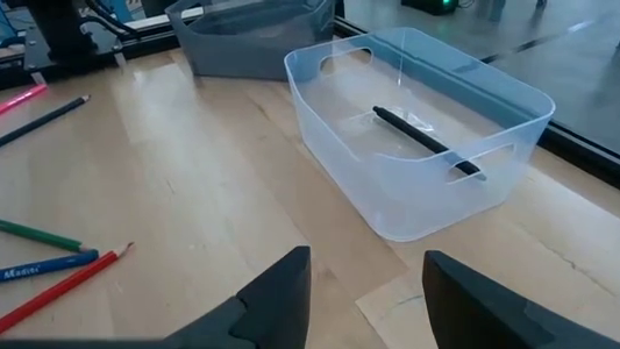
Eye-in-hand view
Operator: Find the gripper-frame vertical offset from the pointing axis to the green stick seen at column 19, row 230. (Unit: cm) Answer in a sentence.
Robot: For the arm to point straight at the green stick seen at column 19, row 230, its up/down shift in the tool frame is 6.7 cm down.
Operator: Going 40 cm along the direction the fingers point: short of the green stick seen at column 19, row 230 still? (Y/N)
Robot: N.
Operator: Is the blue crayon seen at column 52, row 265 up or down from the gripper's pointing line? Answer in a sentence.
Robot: To aim directly at the blue crayon seen at column 52, row 265, the end effector must shift, in its own frame, down.
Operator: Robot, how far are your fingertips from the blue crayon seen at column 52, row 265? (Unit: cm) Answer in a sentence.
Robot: From the fingertips, the distance to the blue crayon seen at column 52, row 265 comes to 26.7 cm.
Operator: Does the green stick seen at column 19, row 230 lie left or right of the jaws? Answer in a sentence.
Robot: With the gripper as reference, the green stick seen at column 19, row 230 sits to the left.
